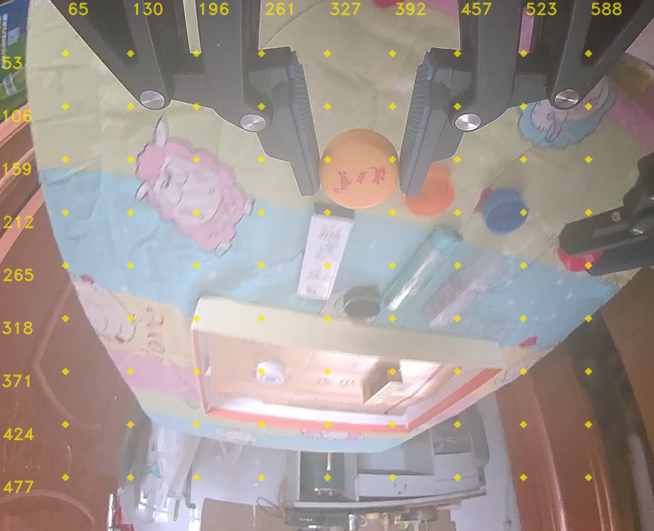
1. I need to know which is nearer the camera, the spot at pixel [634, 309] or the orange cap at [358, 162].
orange cap at [358, 162]
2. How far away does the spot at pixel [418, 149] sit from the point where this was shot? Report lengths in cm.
8.9
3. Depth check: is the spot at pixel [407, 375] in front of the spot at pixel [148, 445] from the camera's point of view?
yes
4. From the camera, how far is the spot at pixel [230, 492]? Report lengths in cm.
168.6
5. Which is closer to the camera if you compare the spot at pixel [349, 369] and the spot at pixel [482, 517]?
spot at pixel [349, 369]
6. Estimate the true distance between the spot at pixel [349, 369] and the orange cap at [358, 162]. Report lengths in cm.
27.4
